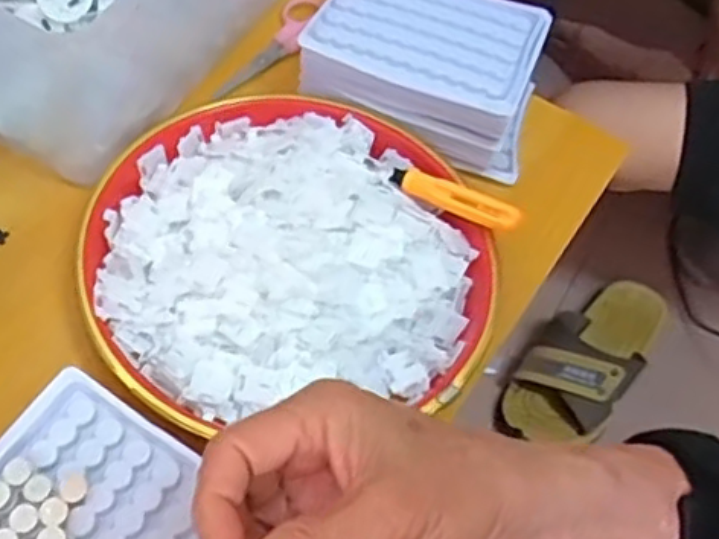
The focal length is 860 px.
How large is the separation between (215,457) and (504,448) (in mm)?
95

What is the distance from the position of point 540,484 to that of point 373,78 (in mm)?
283

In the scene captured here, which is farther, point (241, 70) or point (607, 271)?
point (607, 271)

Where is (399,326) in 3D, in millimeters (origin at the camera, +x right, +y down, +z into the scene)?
(20, 29, 450)

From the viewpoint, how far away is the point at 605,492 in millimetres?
300

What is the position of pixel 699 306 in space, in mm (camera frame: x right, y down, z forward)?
(417, 44, 1121)

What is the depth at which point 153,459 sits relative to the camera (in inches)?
13.87

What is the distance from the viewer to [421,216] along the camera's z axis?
47.7cm

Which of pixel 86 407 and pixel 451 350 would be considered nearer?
pixel 86 407

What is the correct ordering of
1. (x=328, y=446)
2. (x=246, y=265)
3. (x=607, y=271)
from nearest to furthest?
(x=328, y=446)
(x=246, y=265)
(x=607, y=271)

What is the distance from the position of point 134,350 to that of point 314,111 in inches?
7.32

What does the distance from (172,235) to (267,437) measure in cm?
19.8

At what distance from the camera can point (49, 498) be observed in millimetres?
330

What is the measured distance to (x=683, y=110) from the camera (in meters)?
0.838

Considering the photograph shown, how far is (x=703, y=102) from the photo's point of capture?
839 millimetres

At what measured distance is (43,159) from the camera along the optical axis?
48.7 cm

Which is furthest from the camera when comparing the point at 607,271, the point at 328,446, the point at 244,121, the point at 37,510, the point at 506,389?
the point at 607,271

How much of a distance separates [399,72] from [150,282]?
190 mm

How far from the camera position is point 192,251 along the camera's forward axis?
44.6cm

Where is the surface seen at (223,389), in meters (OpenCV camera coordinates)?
(-0.067, 0.058, 0.416)

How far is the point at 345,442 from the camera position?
0.285 meters

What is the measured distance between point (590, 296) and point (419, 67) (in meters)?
0.681

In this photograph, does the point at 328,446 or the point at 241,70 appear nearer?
the point at 328,446
